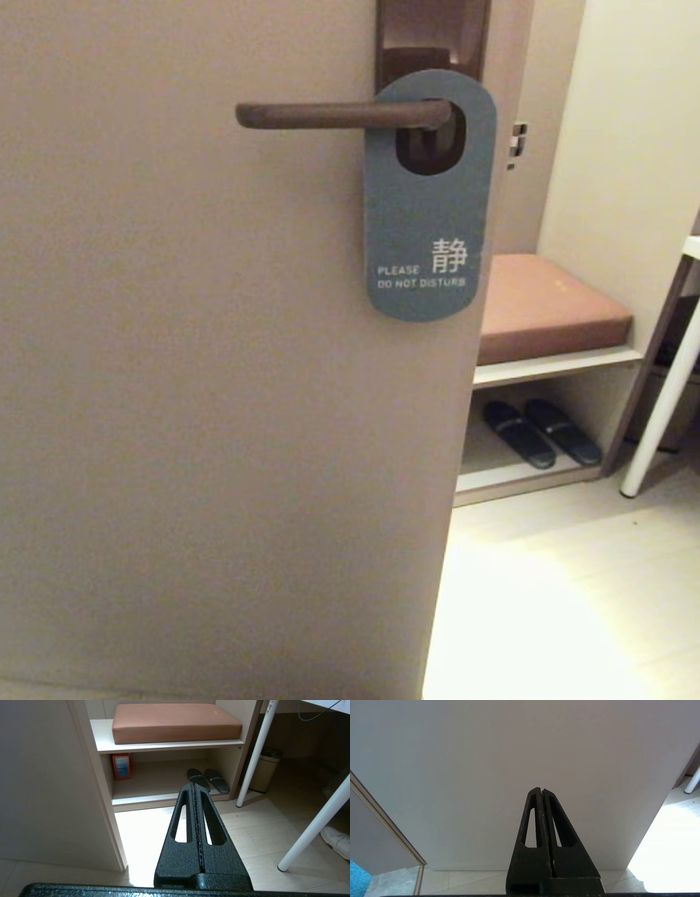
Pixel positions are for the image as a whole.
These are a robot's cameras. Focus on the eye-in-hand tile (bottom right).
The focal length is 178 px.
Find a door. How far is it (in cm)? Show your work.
Pixel: (525, 768)
Endpoints: (364, 785), (672, 785)
Size in the image = 672 - 364 = 308 px
Physical size ≈ 90.6 cm
Distance = focal length × physical size / size in the image = 178 × 90.6 / 308 = 52.4 cm
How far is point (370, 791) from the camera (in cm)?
55.5
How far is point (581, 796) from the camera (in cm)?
53.4
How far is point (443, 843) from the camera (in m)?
0.740
